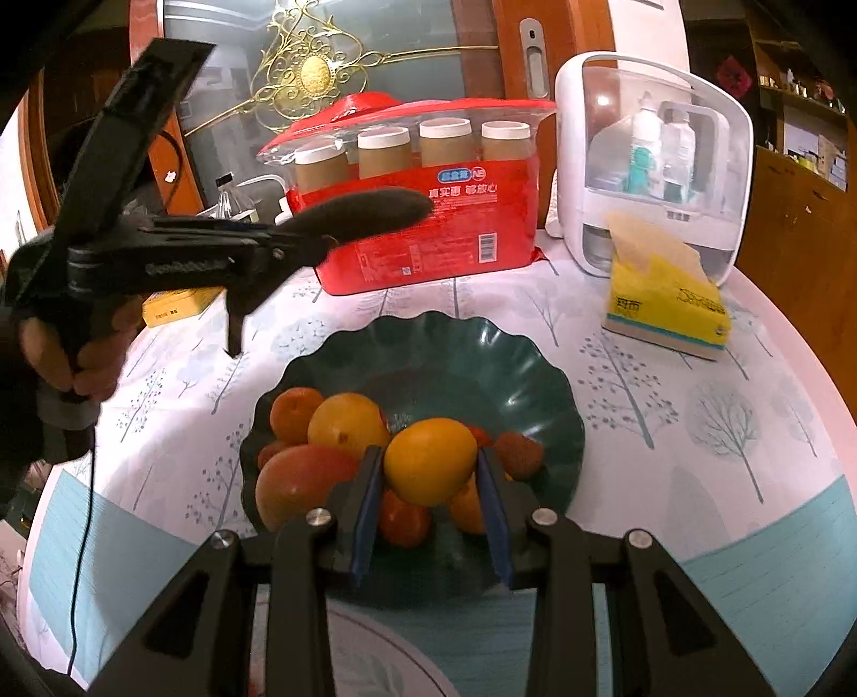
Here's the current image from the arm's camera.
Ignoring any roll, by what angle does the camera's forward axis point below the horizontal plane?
40°
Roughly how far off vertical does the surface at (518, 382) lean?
62°
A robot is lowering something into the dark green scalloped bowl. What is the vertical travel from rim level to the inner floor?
2.0 cm
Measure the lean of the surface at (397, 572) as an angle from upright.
64°
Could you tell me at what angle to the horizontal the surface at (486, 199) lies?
82°
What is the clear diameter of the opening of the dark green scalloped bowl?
22.3 cm
